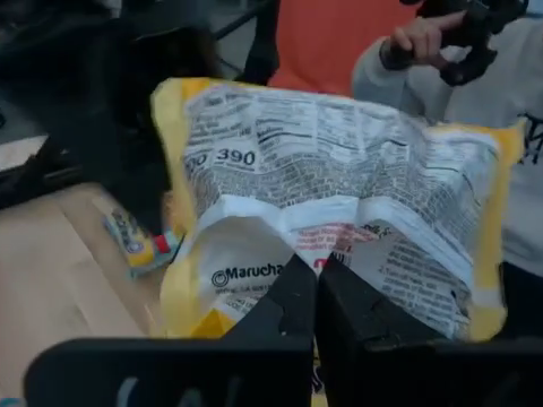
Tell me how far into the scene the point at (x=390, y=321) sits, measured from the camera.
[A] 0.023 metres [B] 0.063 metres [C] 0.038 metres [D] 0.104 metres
[B] 0.063 metres
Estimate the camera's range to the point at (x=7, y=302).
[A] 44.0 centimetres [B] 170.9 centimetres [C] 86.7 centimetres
[A] 44.0 centimetres
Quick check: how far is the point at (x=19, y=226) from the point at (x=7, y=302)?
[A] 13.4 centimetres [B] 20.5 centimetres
[A] 13.4 centimetres
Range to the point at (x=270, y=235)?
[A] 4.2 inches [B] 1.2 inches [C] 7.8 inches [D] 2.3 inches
[A] 4.2 inches
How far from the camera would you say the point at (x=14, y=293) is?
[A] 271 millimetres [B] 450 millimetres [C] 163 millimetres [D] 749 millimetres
[B] 450 millimetres
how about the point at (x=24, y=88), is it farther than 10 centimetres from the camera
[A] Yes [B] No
[A] Yes
